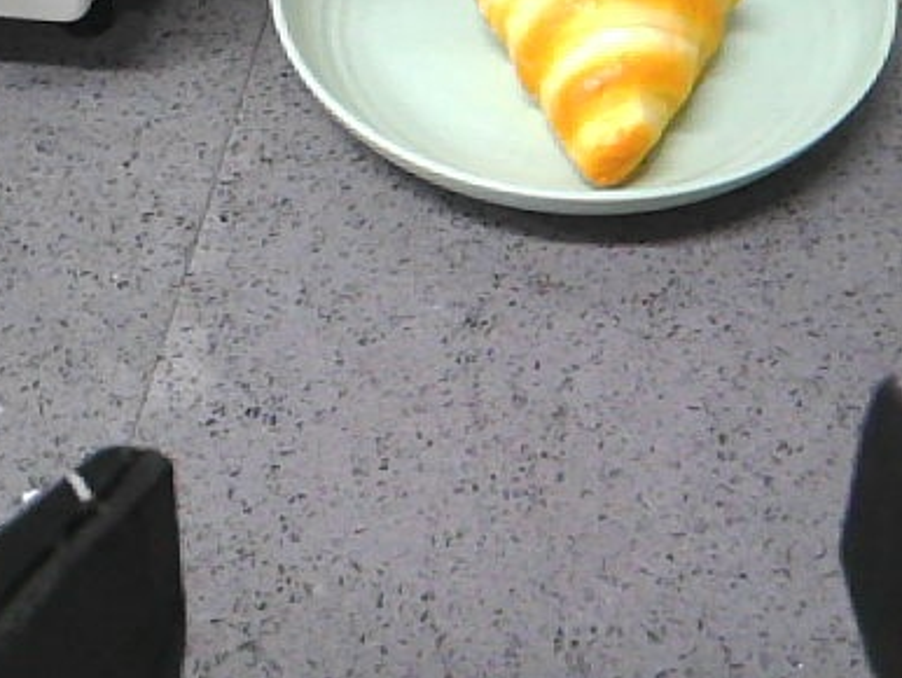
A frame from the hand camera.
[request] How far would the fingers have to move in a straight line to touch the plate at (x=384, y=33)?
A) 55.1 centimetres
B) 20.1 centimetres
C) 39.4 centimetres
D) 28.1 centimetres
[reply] D
